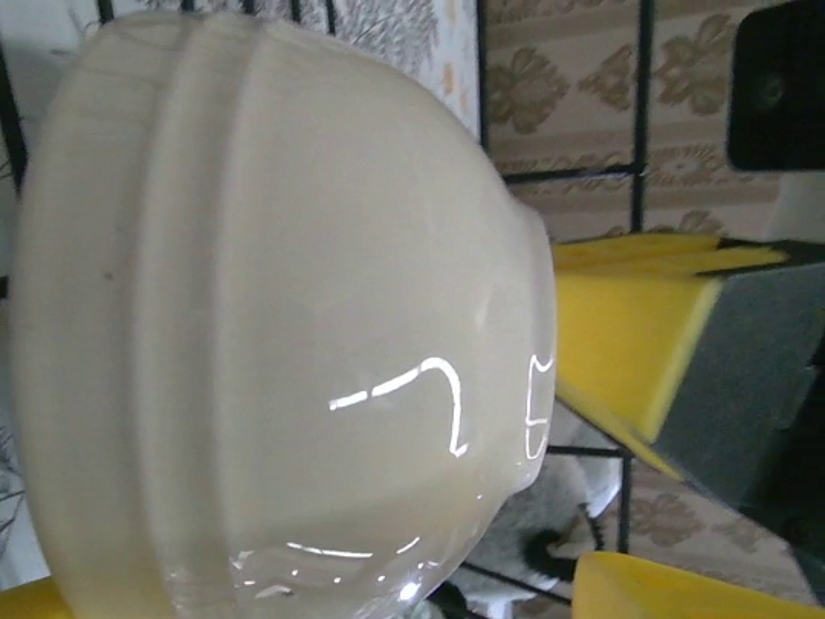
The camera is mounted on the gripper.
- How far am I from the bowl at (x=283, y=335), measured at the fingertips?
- Around 1.9 inches
